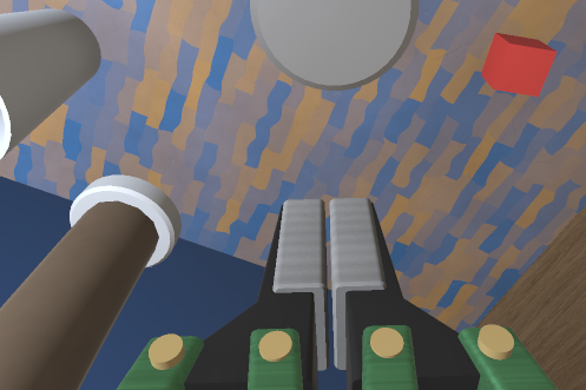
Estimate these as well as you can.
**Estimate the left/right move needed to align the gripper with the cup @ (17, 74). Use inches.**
left: 6.2 inches

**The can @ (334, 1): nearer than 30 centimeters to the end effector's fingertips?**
yes

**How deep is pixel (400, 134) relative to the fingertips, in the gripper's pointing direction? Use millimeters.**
about 221 millimeters

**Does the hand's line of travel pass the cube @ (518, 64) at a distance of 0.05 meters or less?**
no

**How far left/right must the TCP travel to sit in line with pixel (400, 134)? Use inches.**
right: 2.4 inches

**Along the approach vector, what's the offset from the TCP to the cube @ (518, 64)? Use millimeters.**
about 187 millimeters

